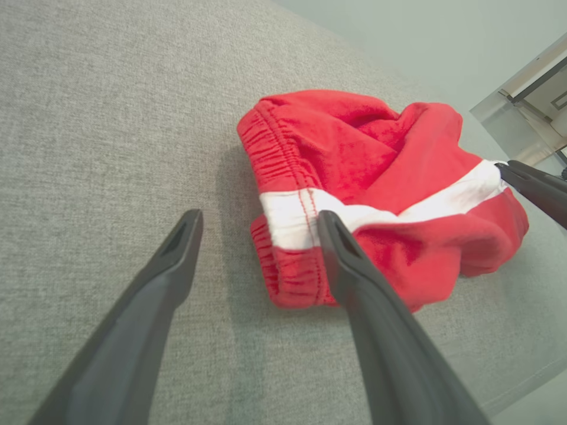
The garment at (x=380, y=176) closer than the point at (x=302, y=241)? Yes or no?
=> no
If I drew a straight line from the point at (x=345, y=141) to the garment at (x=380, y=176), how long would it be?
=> About 29mm, straight-line.
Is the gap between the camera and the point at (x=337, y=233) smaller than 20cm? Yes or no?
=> yes
